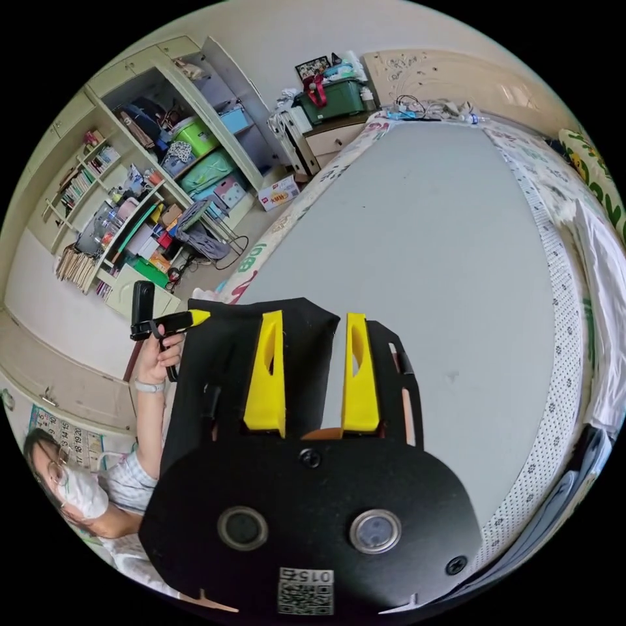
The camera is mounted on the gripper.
[INFO] the point at (327, 330) / the point at (325, 304) distance (inches): 2
[INFO] line length the point at (371, 335) to the point at (420, 330) (inches): 6
[INFO] depth of the point at (420, 330) (inches): 8
[INFO] deeper of the point at (241, 395) and the point at (371, 335): point at (371, 335)
[INFO] which nearer the point at (325, 304) vs the point at (327, 330): point at (327, 330)
[INFO] lens-to-point at (336, 340) distance (inches): 10
[INFO] depth reading for the point at (443, 375) (inches): 7
[INFO] straight-line distance the point at (443, 375) to the point at (336, 340) (inches): 6
